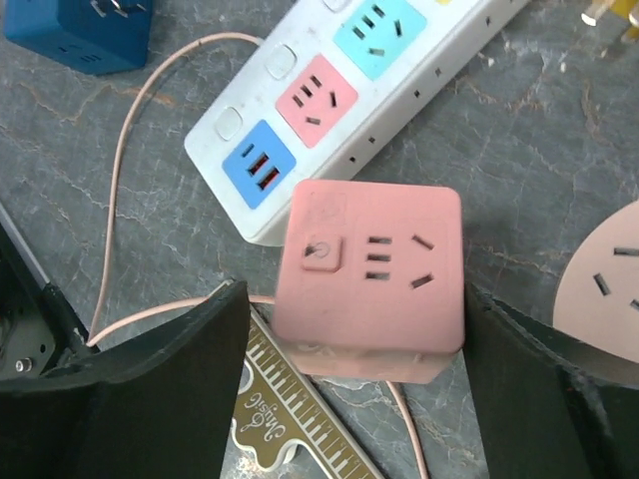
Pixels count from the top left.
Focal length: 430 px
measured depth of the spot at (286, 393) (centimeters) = 22.2
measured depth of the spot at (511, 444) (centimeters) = 9.3
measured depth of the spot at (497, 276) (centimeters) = 18.3
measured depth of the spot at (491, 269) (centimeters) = 18.5
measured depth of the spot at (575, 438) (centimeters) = 6.5
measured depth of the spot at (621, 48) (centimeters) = 16.6
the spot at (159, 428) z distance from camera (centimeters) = 8.4
